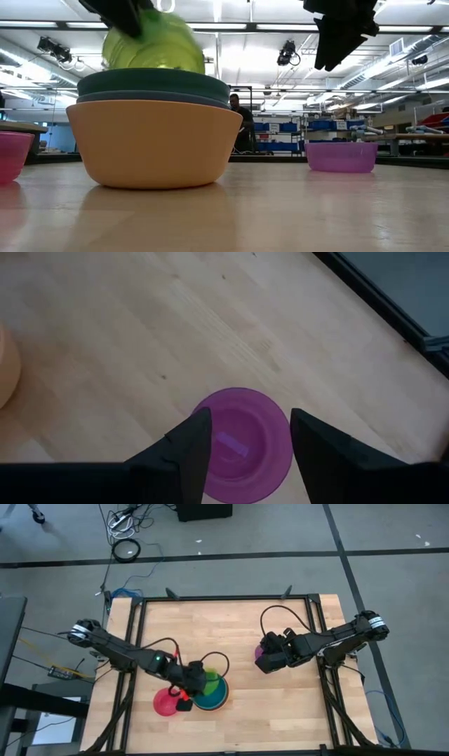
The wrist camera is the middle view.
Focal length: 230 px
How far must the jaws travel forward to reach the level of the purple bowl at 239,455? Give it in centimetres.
12.2 centimetres.

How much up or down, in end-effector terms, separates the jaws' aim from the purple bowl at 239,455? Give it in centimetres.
Down 12.2 centimetres.

